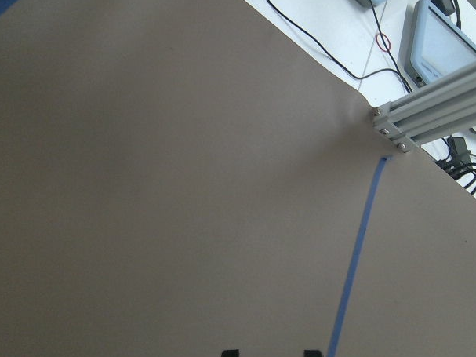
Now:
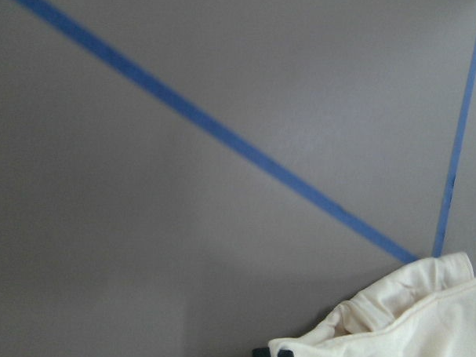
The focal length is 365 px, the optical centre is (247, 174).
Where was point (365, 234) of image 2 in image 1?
out of view
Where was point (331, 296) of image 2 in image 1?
out of view
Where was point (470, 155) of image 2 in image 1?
[349, 347]
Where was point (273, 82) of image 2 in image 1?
[142, 332]
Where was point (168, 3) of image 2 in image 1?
[36, 280]
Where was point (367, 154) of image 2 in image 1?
out of view
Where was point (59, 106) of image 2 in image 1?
out of view
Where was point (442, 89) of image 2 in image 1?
[324, 285]
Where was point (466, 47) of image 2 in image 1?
[351, 233]
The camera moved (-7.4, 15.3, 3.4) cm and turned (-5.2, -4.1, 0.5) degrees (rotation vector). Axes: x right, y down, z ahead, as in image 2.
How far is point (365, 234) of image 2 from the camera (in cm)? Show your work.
In image 1: out of view, so can't triangulate
Estimated depth ≈ 25.4 cm
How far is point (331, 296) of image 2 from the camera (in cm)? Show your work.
In image 1: out of view, so can't triangulate
Estimated depth ≈ 23.4 cm
